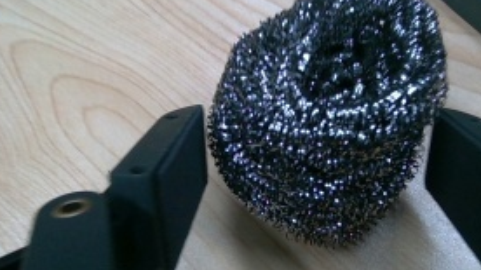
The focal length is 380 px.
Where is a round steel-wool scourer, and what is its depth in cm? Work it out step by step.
Position in the image: (330, 96)
Endpoints: (229, 61), (422, 138)
Apparent size = √((422 − 229)² + (138 − 61)²) = 208 px
Actual size ≈ 4.4 cm
Distance from the camera = focal length × actual size / apparent size = 380 × 4.4 / 208 = 8.0 cm
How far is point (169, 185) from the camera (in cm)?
7.0
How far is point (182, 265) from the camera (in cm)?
11.0
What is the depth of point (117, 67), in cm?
14.6
